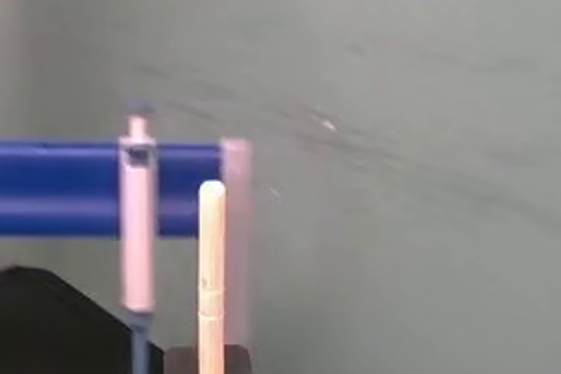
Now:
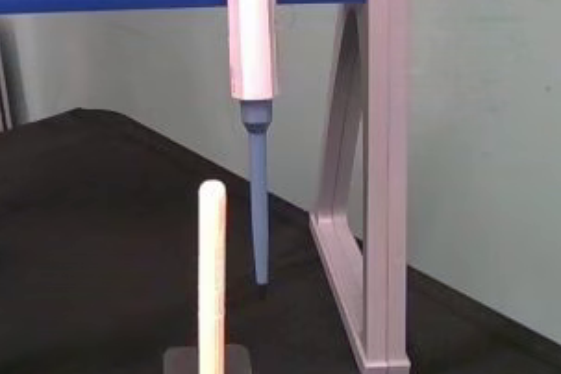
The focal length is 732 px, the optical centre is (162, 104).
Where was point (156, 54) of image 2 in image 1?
hidden
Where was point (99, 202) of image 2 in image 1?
[26, 358]
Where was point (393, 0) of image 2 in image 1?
[239, 239]
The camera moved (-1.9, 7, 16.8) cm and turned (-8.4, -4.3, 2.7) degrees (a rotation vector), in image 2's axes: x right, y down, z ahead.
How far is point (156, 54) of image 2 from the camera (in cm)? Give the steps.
Match in image 1: hidden, so can't triangulate
Depth: about 120.0 cm
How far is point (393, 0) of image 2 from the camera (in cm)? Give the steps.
Match in image 1: (239, 239)
Lens distortion: small
Corrected for the turn = (239, 239) rotated by (8.4, 4.3, -2.7) degrees = (297, 126)
Disparity in y = 126 - 0 = 126 px
Pixels from centre = 126 - 104 = 22 px
Depth = (focal length * move down - pixels from centre * move ahead) / disparity = (732 * 7 - 22 * 16.8) / 126 = (5124 - 369.6) / 126 = 4754.4 / 126 = 37.7 cm
